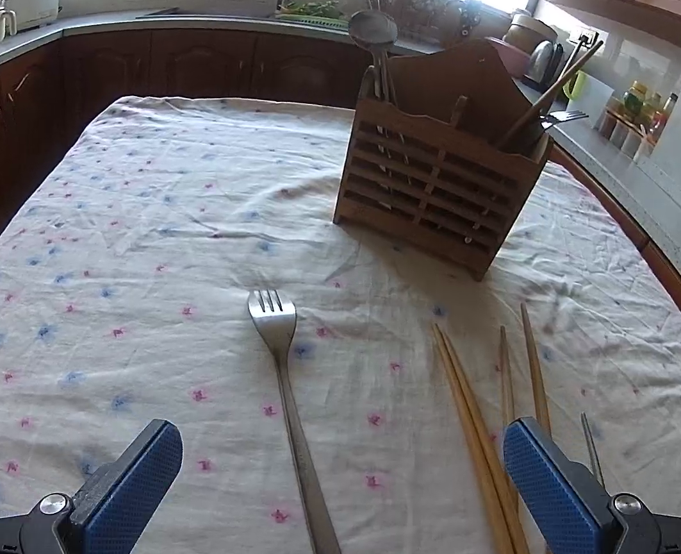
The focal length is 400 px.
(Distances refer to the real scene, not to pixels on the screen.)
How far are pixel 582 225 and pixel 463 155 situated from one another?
336 mm

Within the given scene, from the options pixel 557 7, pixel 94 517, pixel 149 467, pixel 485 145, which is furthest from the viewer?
pixel 557 7

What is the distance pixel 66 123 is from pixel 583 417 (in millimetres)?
1642

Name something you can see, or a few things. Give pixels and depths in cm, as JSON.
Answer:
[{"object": "steel fork", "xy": [295, 420], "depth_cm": 19.8}, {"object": "wooden slatted utensil holder", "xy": [435, 195], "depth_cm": 30.1}, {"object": "floral tablecloth", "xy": [102, 272], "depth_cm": 24.2}]

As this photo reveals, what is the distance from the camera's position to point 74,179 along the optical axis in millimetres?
322

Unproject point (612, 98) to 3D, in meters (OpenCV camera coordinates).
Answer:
(0.857, -0.586, 0.943)

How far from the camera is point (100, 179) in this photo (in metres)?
0.328

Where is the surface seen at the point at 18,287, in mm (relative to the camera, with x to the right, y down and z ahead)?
(-230, 2, 213)

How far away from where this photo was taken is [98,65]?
40.05 inches

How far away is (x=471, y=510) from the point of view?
0.175 meters

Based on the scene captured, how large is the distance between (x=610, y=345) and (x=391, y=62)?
12.69 inches

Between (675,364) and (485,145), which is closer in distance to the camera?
(485,145)

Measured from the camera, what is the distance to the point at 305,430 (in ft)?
0.640

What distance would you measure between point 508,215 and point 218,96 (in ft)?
3.885

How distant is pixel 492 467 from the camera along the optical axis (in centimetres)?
18.9

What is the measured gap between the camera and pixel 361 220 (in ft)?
1.103

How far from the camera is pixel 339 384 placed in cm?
22.2

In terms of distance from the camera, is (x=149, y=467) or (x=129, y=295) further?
(x=129, y=295)
